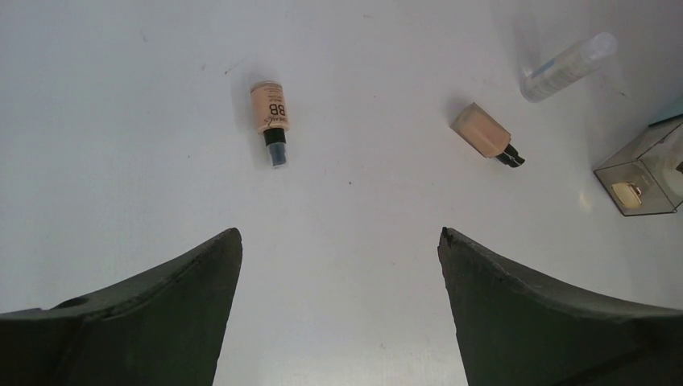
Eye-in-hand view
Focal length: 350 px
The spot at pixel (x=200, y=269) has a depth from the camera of 106 millimeters.
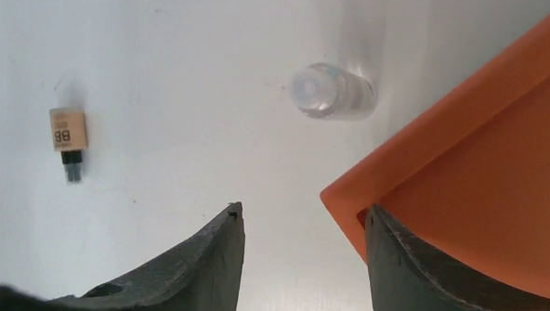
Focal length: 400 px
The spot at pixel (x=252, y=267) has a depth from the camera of 430 millimeters.
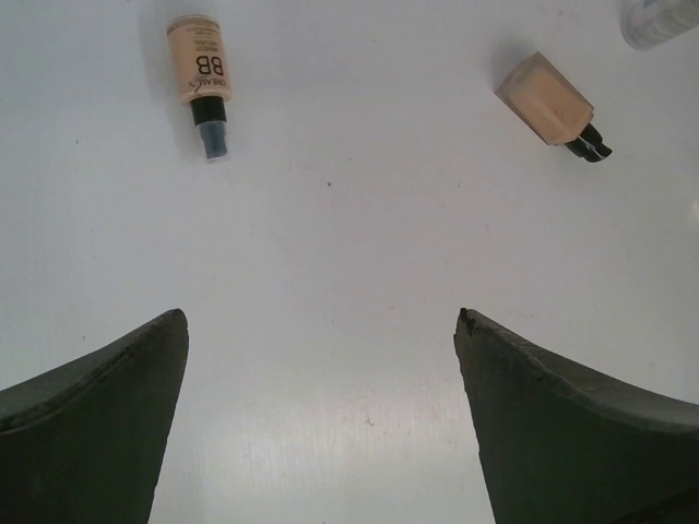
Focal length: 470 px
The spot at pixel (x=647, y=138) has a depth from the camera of 420 millimeters.
